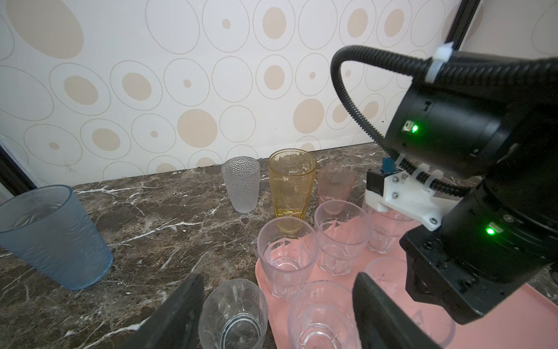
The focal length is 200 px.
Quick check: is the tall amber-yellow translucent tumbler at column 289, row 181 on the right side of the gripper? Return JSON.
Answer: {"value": true}
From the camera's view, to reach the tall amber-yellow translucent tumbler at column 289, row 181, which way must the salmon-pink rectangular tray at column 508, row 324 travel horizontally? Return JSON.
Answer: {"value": "left"}
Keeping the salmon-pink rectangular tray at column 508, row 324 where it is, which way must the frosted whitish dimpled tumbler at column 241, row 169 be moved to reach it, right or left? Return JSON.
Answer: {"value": "right"}
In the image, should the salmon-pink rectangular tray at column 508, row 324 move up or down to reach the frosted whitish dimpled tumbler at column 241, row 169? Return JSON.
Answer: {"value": "up"}
